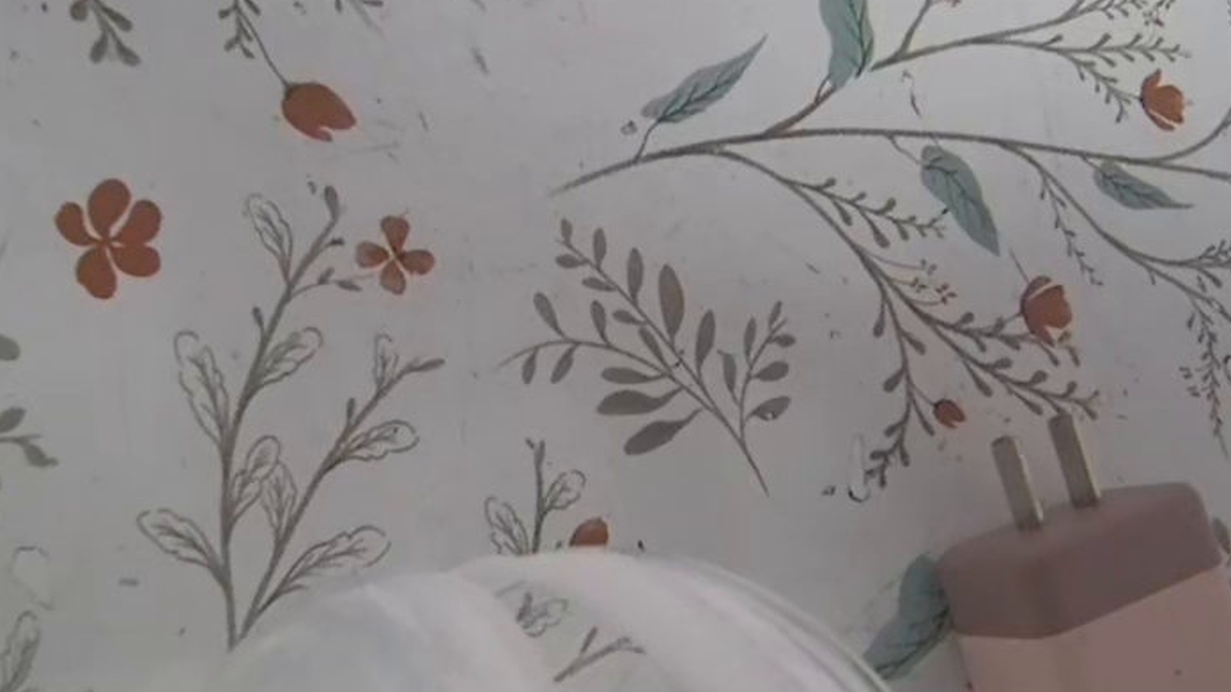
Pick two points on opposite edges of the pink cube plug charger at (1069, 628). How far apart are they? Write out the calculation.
True span ≈ 4.5 cm
Edges: (962, 664), (1227, 576)
Apparent span = √((1227 − 962)² + (664 − 576)²) = 279 px
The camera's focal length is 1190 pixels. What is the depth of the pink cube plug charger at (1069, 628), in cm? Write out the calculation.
Depth = focal length × true span ÷ apparent span = 1190 × 4.5 ÷ 279 = 19.2 cm
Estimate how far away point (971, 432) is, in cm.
21.5
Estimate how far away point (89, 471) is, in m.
0.18
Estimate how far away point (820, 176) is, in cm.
21.4
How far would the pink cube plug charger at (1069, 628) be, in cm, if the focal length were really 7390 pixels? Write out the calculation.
Depth = focal length × true span ÷ apparent span = 7390 × 4.5 ÷ 279 = 119.2 cm
